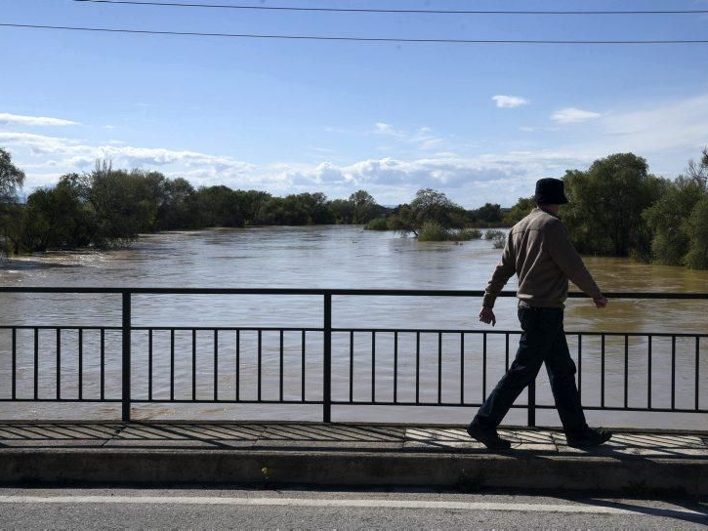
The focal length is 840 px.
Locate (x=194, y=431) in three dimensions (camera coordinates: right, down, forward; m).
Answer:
(-1.22, 1.27, 6.41)

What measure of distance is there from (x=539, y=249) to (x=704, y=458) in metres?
1.79

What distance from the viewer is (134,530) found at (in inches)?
188

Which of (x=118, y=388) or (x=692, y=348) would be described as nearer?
(x=118, y=388)

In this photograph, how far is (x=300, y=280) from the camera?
37746mm

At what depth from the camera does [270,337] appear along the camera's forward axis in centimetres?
1920

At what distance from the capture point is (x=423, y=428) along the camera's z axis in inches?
258

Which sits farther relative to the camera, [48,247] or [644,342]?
[48,247]

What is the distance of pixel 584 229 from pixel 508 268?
58709 mm

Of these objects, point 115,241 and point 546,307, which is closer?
point 546,307

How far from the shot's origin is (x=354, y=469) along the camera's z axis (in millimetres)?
5735

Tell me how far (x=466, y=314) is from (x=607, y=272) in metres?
24.7

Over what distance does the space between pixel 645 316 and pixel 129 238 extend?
57.0 m

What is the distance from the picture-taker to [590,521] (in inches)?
196

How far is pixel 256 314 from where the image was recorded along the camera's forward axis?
24.6 meters

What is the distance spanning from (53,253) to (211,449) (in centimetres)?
5943

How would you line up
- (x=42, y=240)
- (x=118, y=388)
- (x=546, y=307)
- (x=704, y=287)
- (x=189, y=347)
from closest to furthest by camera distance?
(x=546, y=307), (x=118, y=388), (x=189, y=347), (x=704, y=287), (x=42, y=240)

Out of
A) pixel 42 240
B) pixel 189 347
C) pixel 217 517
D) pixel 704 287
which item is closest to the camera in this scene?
pixel 217 517

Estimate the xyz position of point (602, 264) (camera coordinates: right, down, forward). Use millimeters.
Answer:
(16243, -95, 55469)

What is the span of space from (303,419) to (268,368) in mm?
4510

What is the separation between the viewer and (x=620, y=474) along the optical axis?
5636 millimetres

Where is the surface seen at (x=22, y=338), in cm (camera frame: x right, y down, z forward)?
(-768, 169, 1942)

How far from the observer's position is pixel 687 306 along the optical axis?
27499 mm
